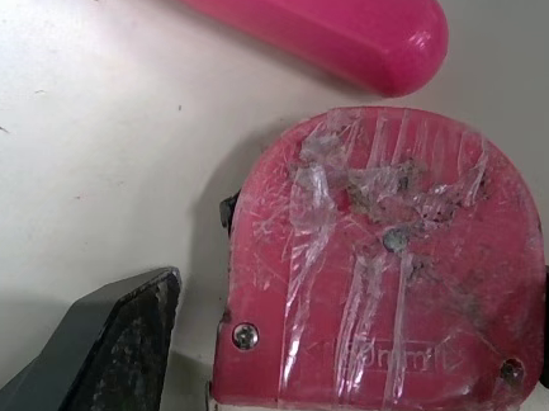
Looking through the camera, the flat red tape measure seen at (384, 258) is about 0.08 m away.
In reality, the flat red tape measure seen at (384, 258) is 0.05 m wide.
